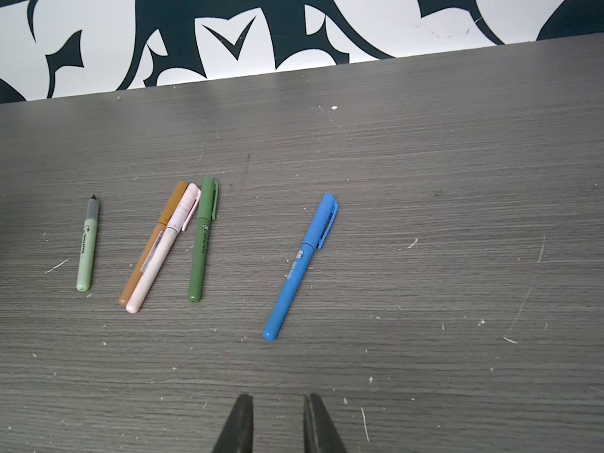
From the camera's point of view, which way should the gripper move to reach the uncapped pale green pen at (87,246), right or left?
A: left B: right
A
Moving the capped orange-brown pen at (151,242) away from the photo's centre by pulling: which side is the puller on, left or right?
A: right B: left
B
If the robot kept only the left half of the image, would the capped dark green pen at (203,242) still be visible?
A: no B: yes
B
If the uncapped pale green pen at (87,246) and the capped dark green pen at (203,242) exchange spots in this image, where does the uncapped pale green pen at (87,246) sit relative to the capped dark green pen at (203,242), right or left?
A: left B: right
B
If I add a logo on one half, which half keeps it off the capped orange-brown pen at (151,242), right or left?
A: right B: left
A
